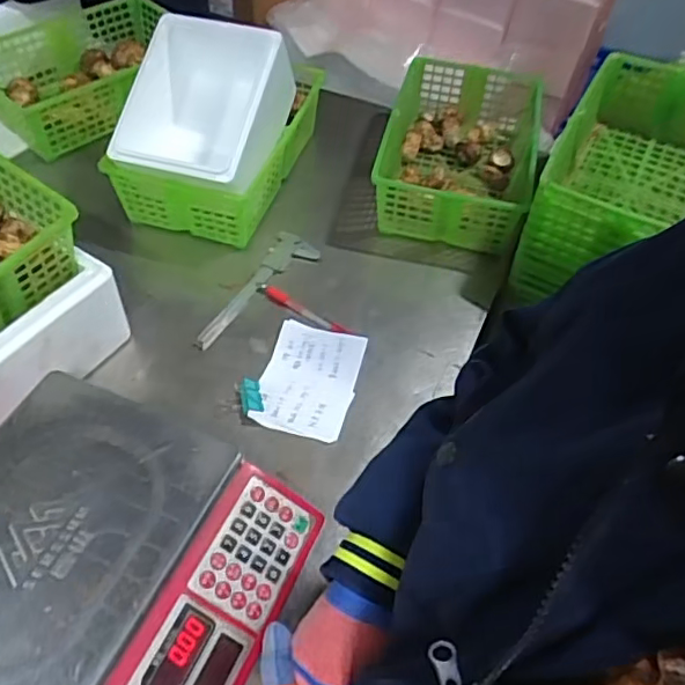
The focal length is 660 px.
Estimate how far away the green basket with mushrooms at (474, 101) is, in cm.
101.4
